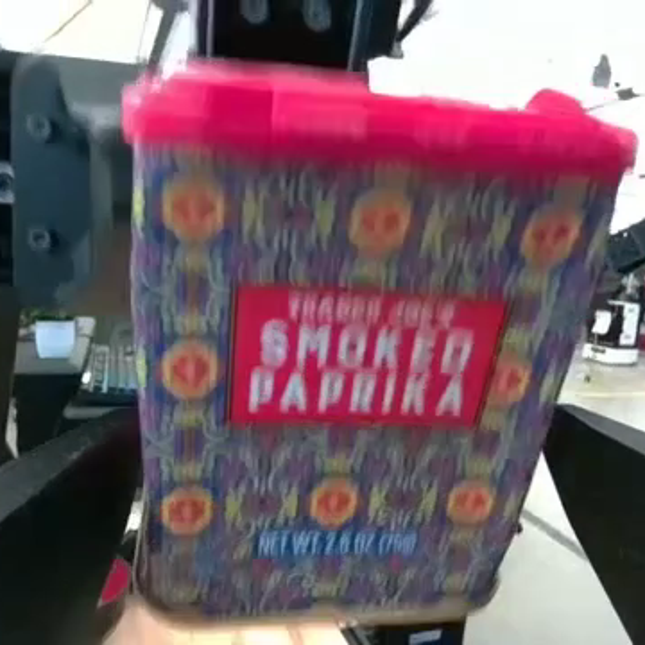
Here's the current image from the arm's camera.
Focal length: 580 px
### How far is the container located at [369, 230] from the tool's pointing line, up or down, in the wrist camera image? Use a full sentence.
In the gripper frame, the vertical correction needed to align with the container located at [369, 230] is 4.2 centimeters up.

